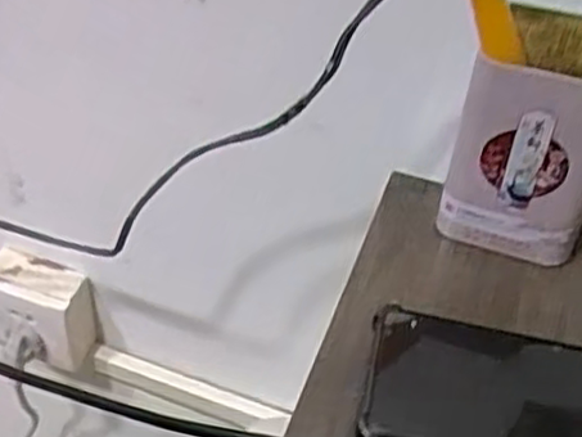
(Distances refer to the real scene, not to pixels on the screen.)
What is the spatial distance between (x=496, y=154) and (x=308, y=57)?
0.609 ft

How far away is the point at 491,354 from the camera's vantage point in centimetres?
54.6

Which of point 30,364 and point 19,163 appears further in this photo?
point 30,364

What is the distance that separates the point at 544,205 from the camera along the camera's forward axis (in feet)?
1.496

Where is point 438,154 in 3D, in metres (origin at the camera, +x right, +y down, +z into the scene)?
(0.094, -0.040, 0.575)

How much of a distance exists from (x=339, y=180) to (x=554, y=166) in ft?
0.618

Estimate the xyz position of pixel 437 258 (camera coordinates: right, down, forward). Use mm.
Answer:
(76, 21, 472)

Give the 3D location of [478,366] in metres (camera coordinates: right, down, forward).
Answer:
(0.117, 0.093, 0.568)

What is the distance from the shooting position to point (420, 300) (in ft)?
1.471

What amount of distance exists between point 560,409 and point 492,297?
0.727 feet

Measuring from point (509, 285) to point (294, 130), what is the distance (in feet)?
0.549

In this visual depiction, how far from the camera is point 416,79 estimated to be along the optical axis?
1.642 ft

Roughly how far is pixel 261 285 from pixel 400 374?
142mm

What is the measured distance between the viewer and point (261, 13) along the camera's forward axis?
0.538m

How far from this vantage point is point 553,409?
25.29 inches

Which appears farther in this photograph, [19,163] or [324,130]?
[19,163]

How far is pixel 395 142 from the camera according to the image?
562mm

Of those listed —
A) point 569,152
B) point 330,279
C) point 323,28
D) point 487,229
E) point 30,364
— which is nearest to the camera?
point 569,152

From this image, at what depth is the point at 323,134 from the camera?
1.829 feet

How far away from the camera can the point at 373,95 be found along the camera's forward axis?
0.511m

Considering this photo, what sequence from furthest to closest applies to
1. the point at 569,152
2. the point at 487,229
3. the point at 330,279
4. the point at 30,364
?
1. the point at 30,364
2. the point at 330,279
3. the point at 487,229
4. the point at 569,152

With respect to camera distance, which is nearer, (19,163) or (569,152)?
(569,152)

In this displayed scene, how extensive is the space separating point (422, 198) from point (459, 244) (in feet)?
0.125
